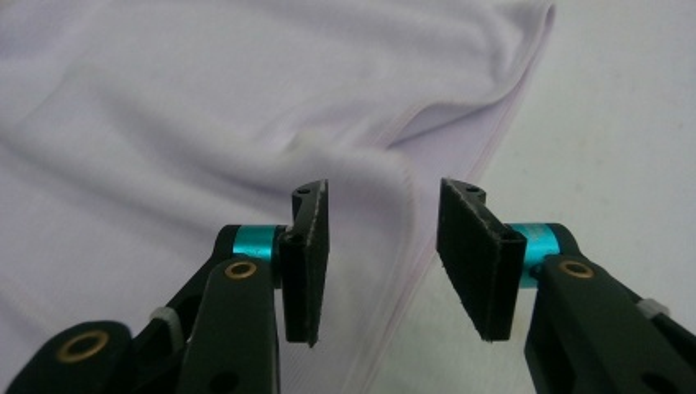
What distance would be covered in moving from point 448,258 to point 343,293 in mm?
59

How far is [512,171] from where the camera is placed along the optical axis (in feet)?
0.566

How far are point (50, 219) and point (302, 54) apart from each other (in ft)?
0.548

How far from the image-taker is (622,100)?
0.198 metres

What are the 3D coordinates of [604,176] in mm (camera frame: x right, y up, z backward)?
(123, 10, -169)

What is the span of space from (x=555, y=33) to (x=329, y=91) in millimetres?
159

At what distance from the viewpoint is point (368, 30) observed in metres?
0.248

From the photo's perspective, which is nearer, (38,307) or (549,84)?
(38,307)

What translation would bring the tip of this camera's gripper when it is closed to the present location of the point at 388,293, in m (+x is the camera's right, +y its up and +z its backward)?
(0.007, -0.029, -0.028)

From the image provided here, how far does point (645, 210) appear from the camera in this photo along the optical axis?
0.515ft

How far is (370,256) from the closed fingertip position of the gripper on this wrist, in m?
0.041

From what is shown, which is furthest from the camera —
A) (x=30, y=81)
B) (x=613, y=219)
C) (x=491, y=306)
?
(x=30, y=81)

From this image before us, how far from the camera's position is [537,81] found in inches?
8.24

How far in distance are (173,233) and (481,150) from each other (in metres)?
0.154

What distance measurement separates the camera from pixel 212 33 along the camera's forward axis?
0.256m

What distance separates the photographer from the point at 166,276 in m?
0.149

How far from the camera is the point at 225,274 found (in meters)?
0.066

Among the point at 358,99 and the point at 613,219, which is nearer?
the point at 613,219

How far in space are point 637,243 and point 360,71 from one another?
0.167m

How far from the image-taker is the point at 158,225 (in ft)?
0.536

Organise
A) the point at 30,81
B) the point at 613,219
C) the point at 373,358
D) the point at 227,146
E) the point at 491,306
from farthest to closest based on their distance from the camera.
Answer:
1. the point at 30,81
2. the point at 227,146
3. the point at 613,219
4. the point at 373,358
5. the point at 491,306

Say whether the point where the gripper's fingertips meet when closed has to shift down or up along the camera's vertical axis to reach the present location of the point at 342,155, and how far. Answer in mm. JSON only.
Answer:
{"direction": "up", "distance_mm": 29}

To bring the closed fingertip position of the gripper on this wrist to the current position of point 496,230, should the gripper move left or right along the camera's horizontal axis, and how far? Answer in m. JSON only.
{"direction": "right", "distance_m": 0.022}

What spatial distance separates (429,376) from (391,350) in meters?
0.015

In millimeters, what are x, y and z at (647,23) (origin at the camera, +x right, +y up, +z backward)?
(202, 117, -238)

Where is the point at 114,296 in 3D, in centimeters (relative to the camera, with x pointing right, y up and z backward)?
(-9.5, -4.0, -14.5)

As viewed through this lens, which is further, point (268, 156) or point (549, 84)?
point (549, 84)
